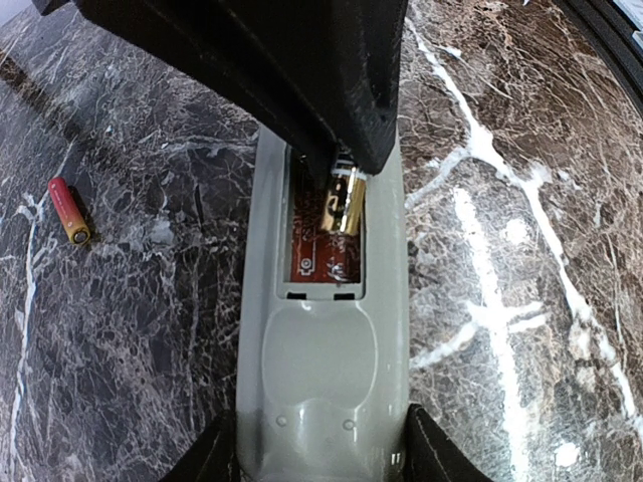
Input: Does nudging the gold-ended battery near (347, 186) on its left side, as the camera sees it, move it farther or closer, relative to the small red cylindrical battery near (76, 230)?
Output: farther
Input: If one sentence says the small red cylindrical battery near (76, 230) is not left of centre and another says the small red cylindrical battery near (76, 230) is not right of centre, which sentence is wrong, the second or the first?
Output: the first
